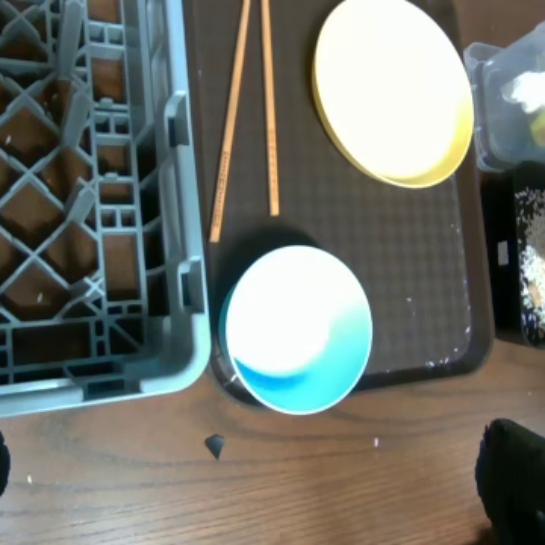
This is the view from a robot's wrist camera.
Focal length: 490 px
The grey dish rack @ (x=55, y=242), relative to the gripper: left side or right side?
Left
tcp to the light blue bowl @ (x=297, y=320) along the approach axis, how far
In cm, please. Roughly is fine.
Roughly 27 centimetres
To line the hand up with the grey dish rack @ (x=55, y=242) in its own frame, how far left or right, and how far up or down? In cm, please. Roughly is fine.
Left 12 centimetres / down 5 centimetres
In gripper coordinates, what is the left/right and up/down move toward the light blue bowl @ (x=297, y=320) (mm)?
Right 50 millimetres / down 137 millimetres
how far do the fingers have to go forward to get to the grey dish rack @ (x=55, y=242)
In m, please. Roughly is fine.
Roughly 0.23 metres
